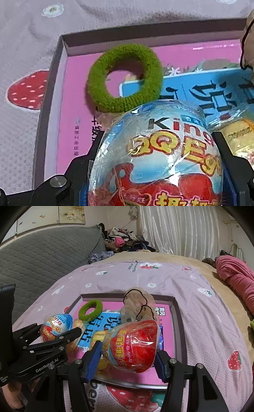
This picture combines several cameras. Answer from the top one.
How far is the point at x=171, y=182 from me, looking through this camera?
Around 67 mm.

What's the camera's distance to the wrapped toy egg at x=154, y=194?
Around 66 mm.

How far is the point at x=155, y=25 located from the pink tray at x=46, y=105?
Around 142 mm.

Camera-to-point at x=5, y=132 range?
Around 201 mm.

Distance of the pink tray at x=46, y=105 from the lens?
Around 188 mm.

Please compare the point at x=198, y=25 and the point at x=205, y=165 and say which is nearer to the camera.
The point at x=205, y=165.

Camera-to-point at x=142, y=31 range?
Around 245 mm.

